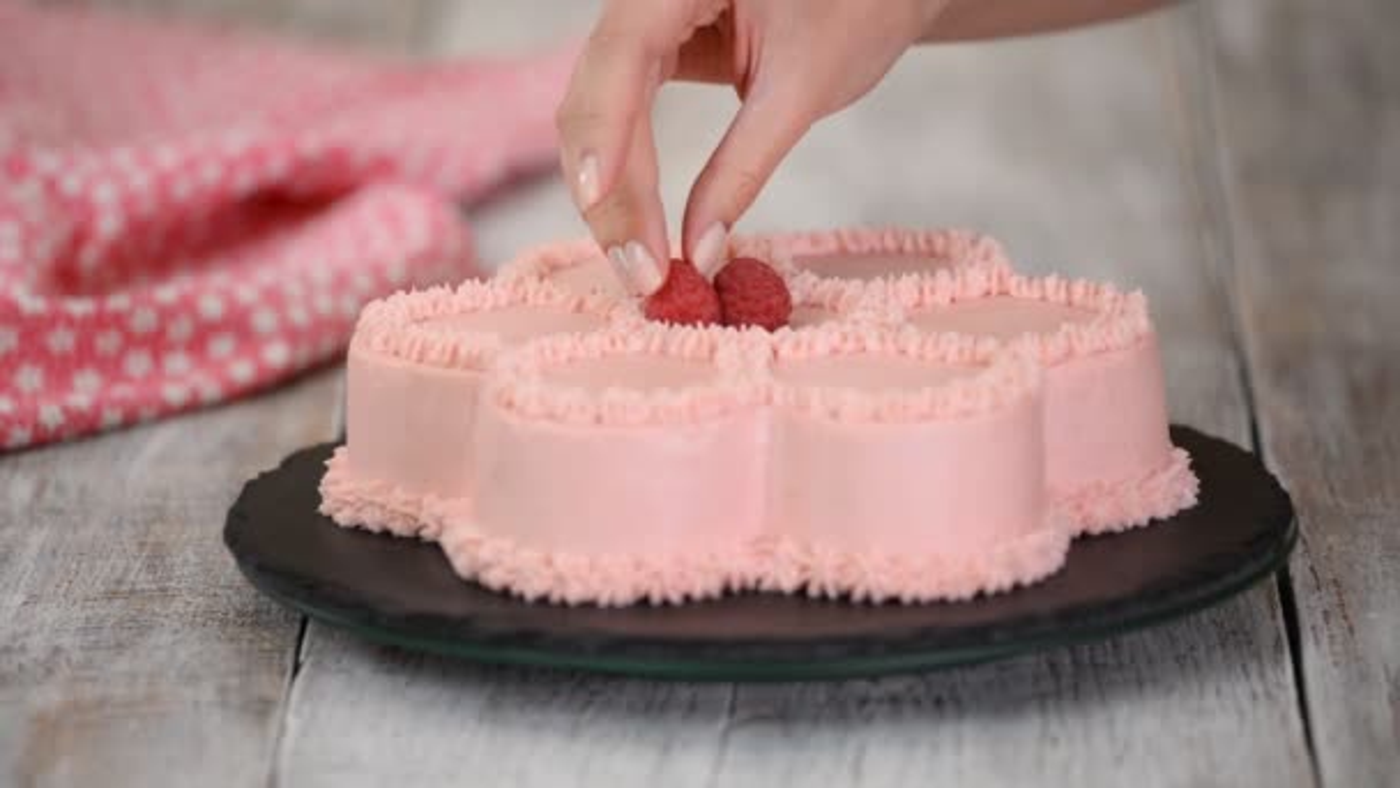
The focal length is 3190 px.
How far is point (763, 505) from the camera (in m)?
0.892
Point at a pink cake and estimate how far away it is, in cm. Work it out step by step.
Location: (758, 425)
Endpoints: (337, 452), (1166, 418)
Size in the image = √((1166 − 337)² + (452 − 418)²) = 830 px
Real size ≈ 23.2 cm
Depth = focal length × real size ÷ size in the image = 3190 × 23.2 ÷ 830 = 89.2 cm
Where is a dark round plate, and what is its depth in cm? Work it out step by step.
Location: (758, 620)
Endpoints: (270, 593), (1283, 556)
Size in the image = √((1283 − 270)² + (593 − 556)²) = 1014 px
Real size ≈ 27.2 cm
Depth = focal length × real size ÷ size in the image = 3190 × 27.2 ÷ 1014 = 85.6 cm
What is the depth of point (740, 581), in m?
0.871
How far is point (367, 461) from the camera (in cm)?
94.9
